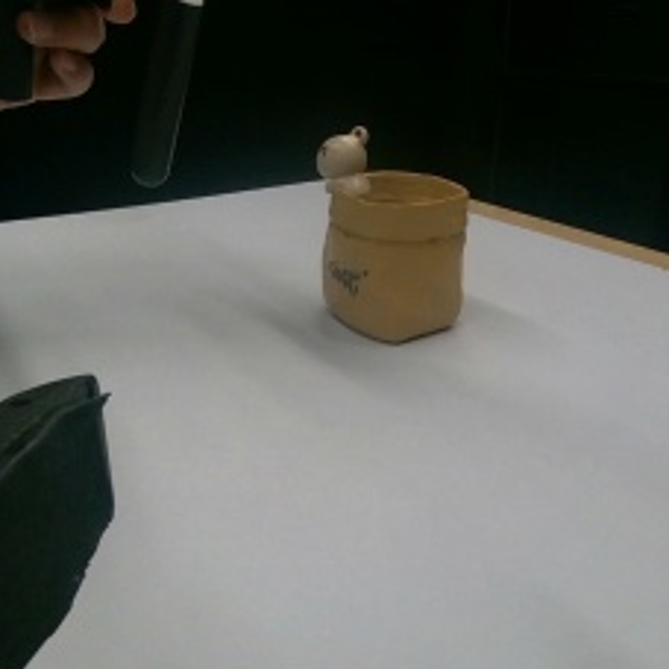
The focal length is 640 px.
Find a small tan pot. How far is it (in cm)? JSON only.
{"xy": [394, 253], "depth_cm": 32.4}
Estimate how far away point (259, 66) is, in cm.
92.1
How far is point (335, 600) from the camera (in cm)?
19.0
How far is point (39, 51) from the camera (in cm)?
30.1
